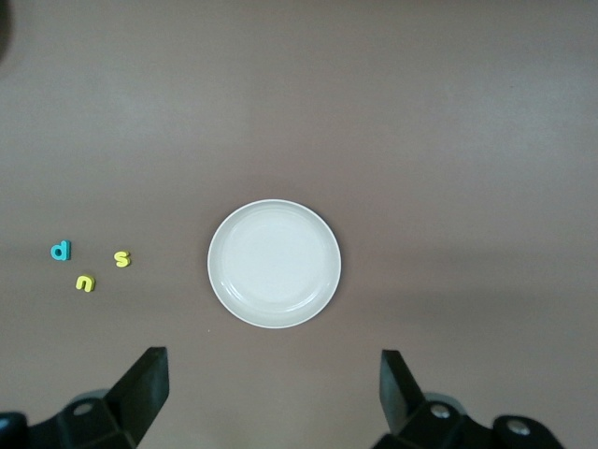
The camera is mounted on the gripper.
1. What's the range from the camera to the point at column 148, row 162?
Around 0.541 m
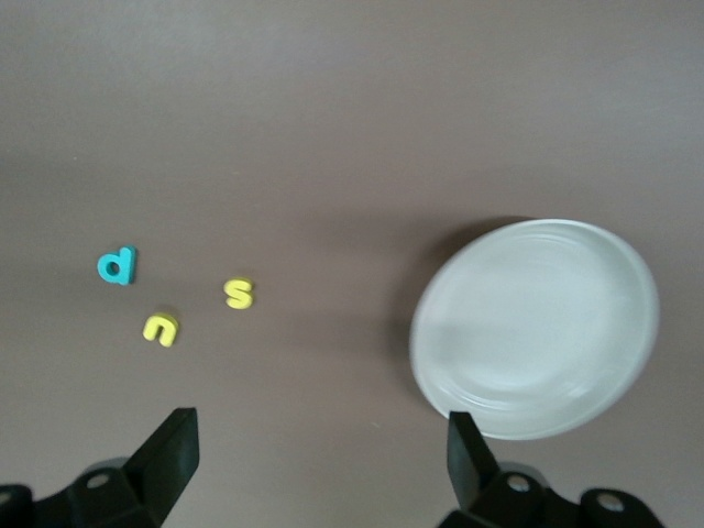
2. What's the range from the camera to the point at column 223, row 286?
Around 0.346 m
